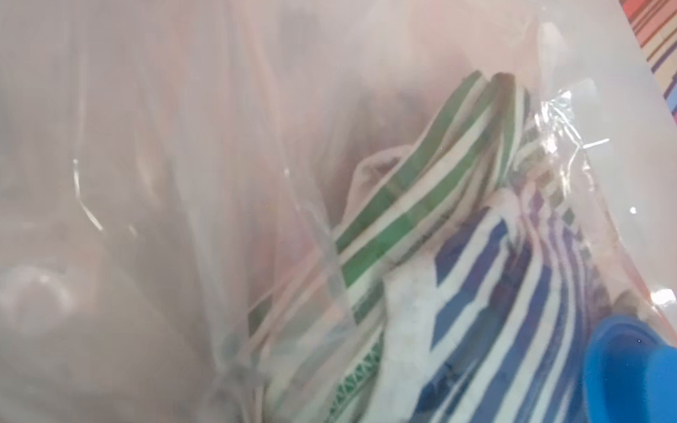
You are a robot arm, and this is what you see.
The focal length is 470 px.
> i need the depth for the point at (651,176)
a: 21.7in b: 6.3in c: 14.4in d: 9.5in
c
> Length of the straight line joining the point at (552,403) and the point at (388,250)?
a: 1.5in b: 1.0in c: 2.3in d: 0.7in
c
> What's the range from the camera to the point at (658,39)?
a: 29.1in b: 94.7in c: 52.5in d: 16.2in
d
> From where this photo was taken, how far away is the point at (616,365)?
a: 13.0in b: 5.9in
b
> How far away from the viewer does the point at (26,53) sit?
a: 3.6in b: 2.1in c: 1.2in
a
